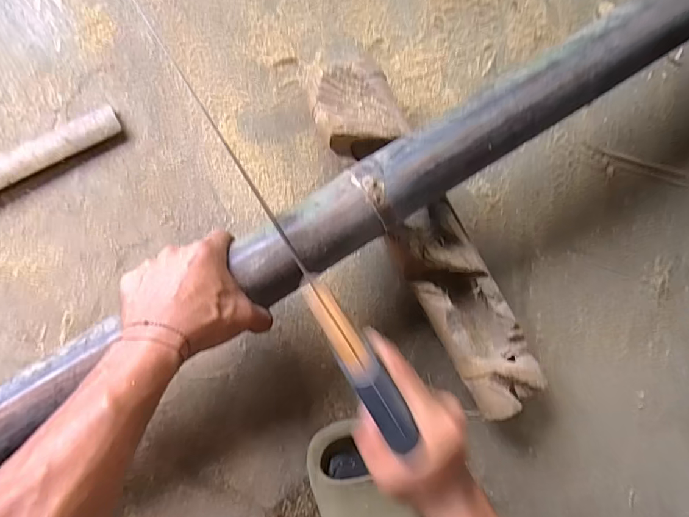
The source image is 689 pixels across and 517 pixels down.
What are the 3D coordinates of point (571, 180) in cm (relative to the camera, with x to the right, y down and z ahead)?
(27.7, -9.4, 51.0)

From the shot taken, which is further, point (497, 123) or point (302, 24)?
point (302, 24)

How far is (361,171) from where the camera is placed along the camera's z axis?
383 mm

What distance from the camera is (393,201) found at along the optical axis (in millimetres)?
375

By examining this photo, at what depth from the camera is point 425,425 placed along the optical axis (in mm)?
292

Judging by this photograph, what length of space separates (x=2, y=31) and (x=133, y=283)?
1.054 feet

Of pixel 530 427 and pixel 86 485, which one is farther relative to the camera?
pixel 530 427

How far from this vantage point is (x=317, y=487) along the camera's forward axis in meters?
0.44

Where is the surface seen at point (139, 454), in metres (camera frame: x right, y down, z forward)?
(-0.214, 0.207, 0.452)

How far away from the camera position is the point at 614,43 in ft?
1.27

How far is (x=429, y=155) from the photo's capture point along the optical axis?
0.38 metres

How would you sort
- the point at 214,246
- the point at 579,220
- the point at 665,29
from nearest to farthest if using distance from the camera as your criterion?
the point at 214,246 < the point at 665,29 < the point at 579,220

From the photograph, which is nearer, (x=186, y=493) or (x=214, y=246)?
(x=214, y=246)

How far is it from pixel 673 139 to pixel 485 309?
1.086 ft

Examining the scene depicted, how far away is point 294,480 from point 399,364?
253 millimetres

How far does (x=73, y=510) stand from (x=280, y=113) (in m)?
0.40

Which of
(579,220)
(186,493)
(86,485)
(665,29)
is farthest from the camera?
(579,220)

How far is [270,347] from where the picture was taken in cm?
47.4

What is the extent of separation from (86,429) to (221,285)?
0.429 feet

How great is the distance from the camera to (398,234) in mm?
431

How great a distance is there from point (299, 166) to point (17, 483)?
36.0cm

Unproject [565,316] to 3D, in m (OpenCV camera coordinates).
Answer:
(0.270, 0.071, 0.501)

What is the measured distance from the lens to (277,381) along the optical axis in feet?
1.55
